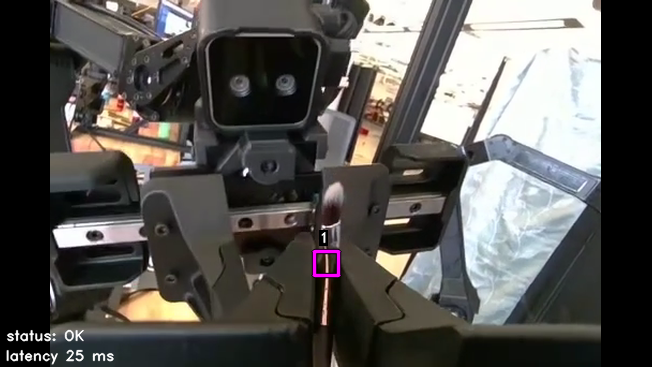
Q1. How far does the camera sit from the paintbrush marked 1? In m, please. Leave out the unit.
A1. 0.090

